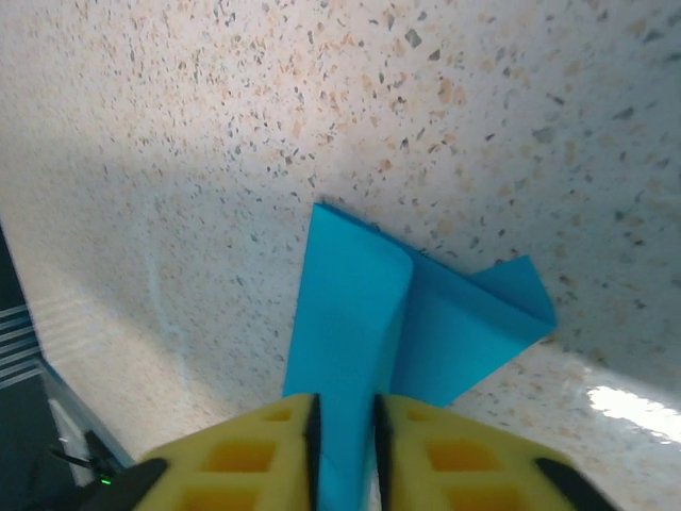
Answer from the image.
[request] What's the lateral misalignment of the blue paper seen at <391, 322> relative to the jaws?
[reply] Right: 1.3 centimeters.
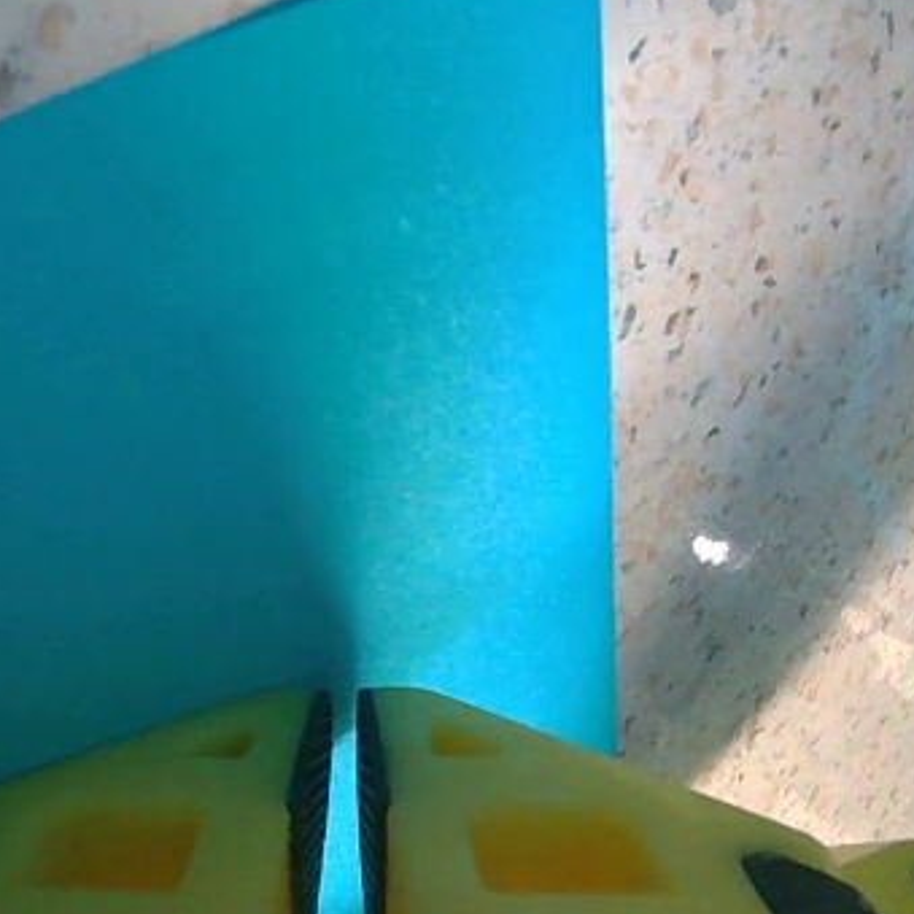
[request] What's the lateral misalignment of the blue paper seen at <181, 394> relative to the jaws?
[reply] Left: 1.0 centimeters.
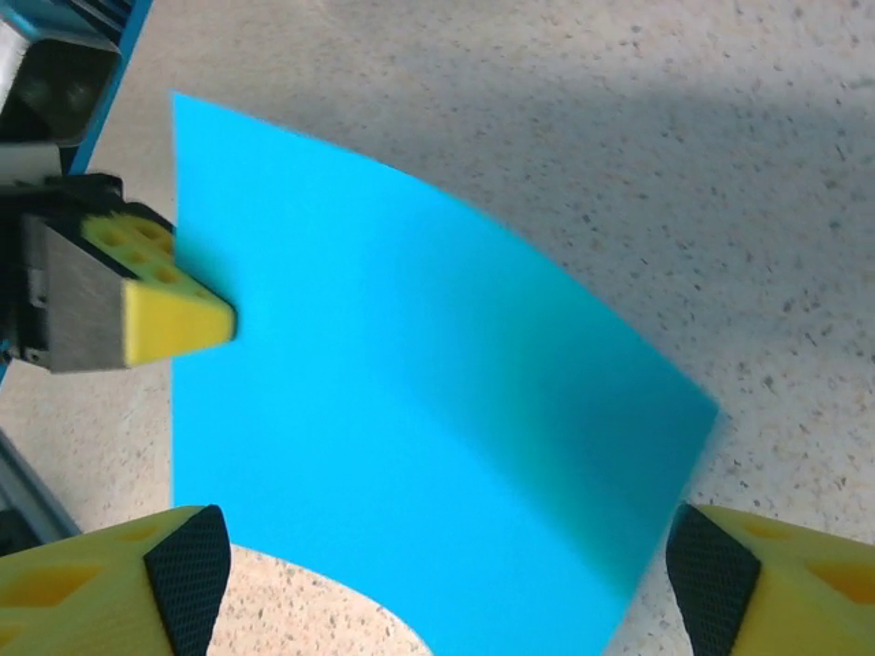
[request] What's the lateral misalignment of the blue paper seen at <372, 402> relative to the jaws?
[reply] Left: 2.6 centimeters.
